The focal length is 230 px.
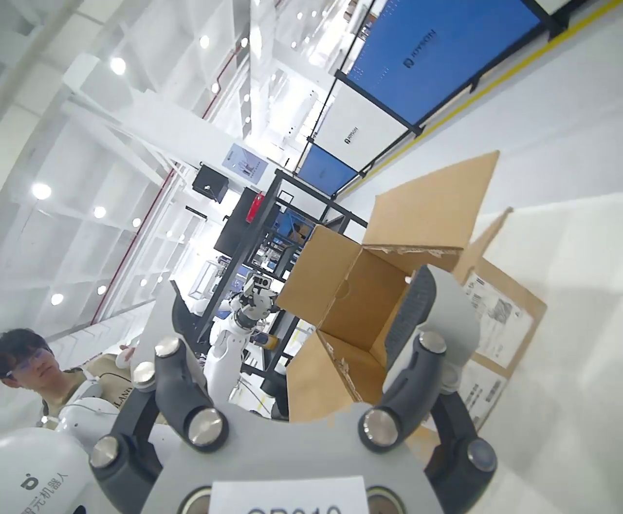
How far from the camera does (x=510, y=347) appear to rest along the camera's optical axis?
0.29m

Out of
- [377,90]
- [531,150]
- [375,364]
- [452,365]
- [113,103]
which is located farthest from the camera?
[113,103]

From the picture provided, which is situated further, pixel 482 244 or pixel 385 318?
pixel 385 318

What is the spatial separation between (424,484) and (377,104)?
305.4cm

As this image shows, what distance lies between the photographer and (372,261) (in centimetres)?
55.8

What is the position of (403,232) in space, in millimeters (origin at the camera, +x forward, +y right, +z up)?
(394, 161, 38)

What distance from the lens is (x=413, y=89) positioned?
2.23 m

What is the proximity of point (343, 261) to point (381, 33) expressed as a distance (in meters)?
2.37

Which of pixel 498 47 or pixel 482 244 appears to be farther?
pixel 498 47

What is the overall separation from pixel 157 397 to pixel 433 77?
2.87m

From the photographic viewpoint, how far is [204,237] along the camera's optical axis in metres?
5.22

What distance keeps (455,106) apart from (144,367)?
300.2 cm

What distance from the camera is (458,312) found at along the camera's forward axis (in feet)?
0.25

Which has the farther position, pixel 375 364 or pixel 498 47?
pixel 498 47

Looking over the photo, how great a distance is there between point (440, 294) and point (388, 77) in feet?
9.36

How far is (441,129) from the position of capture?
7.390 feet

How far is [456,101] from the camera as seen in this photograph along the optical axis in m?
2.23

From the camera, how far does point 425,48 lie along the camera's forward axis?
72.70 inches

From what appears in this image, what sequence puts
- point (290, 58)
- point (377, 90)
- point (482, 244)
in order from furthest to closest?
point (290, 58) → point (377, 90) → point (482, 244)

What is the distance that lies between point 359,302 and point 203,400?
52.6 cm

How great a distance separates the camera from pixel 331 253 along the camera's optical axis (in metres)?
0.56

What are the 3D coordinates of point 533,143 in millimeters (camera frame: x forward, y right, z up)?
(1188, 1234, 614)

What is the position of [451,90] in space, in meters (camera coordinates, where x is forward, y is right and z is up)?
(2.095, 1.365, 1.556)
